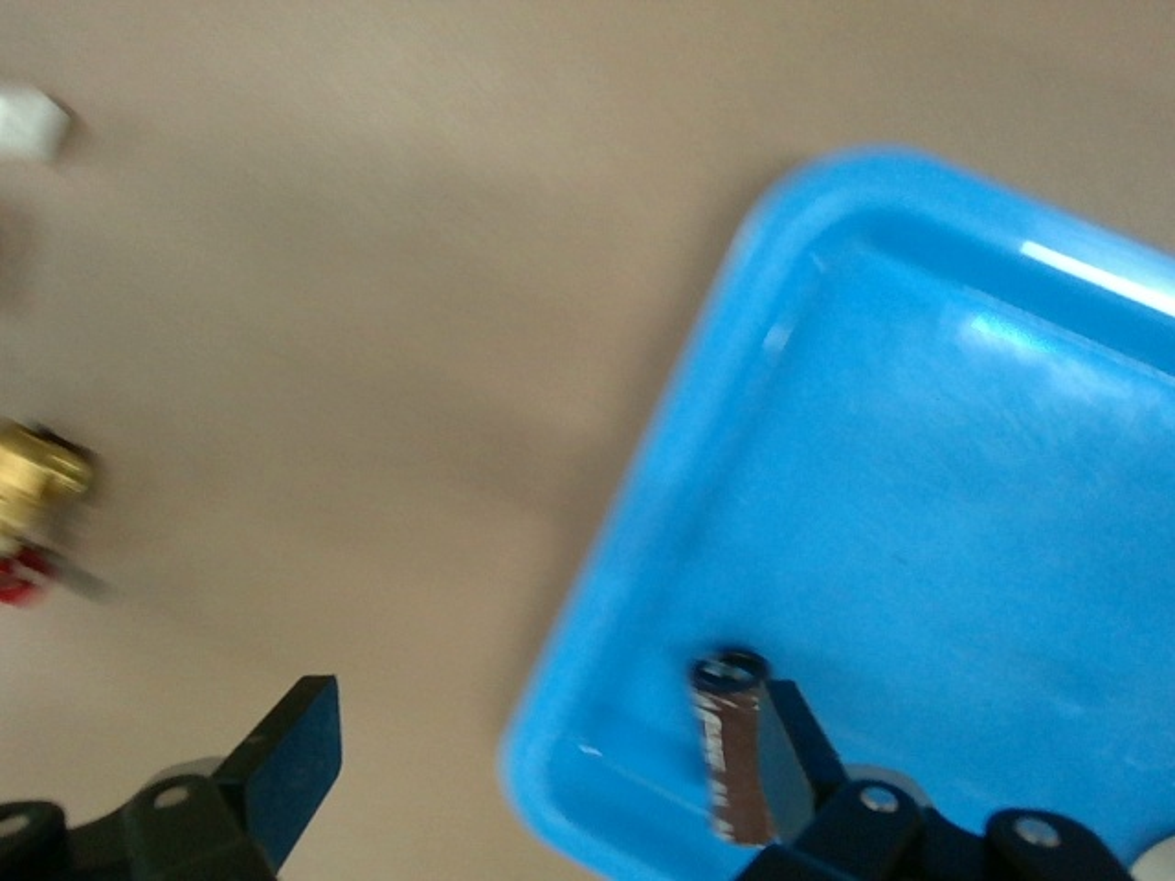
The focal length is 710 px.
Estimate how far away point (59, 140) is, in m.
0.28
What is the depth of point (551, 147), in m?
0.23
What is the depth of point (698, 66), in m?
0.22
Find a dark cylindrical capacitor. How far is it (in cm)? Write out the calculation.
Location: (727, 680)
Edges: (728, 652), (735, 841)
Span in pixels = sqrt((735 - 728)^2 + (841 - 652)^2) = 189 px
Physical span: about 6.3 cm
Depth = focal length * physical span / span in pixels = 710 * 6.3 / 189 = 23.7 cm
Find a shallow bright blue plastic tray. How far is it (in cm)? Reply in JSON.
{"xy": [900, 487], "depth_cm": 23.3}
